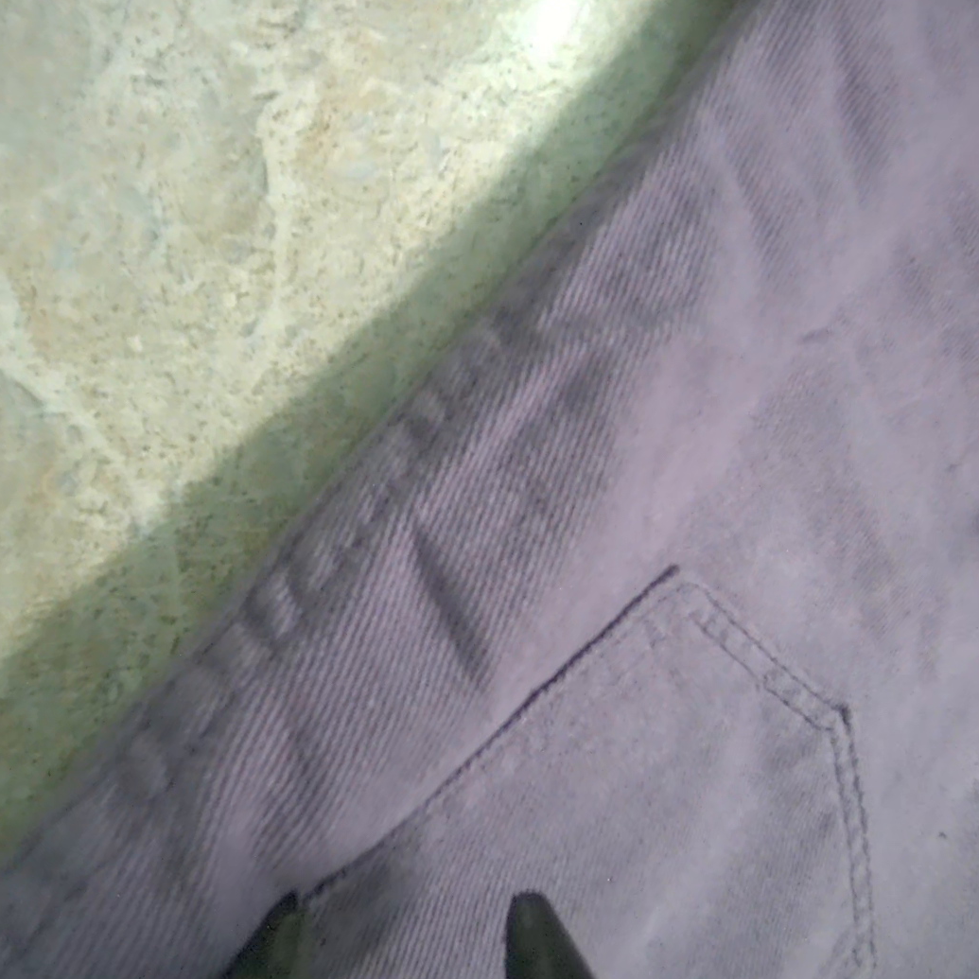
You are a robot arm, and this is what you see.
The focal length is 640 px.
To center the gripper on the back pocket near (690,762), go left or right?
right

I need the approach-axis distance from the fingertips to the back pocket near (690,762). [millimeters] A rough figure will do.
33mm

